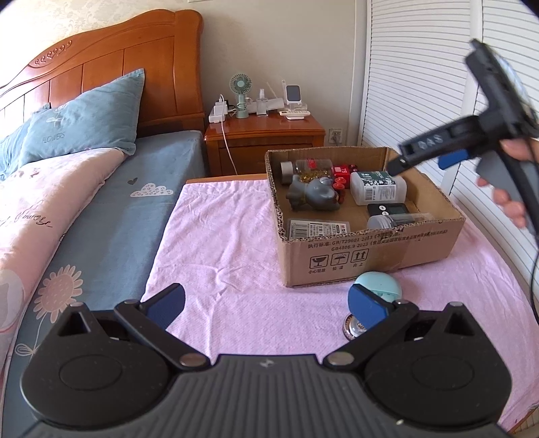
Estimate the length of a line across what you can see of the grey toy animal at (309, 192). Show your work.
Actual span ≈ 7.1 cm
Endpoints: (287, 192), (337, 192)
Span in the image = 337 − 287 = 50 px
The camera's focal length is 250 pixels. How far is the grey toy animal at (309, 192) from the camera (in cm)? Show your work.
Distance = focal length × actual span / span in the image = 250 × 7.1 / 50 = 35.5 cm
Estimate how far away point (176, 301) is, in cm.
12.3
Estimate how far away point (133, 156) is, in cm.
82.2
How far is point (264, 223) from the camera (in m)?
0.380
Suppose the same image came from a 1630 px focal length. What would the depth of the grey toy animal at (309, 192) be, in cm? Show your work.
Distance = focal length × actual span / span in the image = 1630 × 7.1 / 50 = 231.5 cm
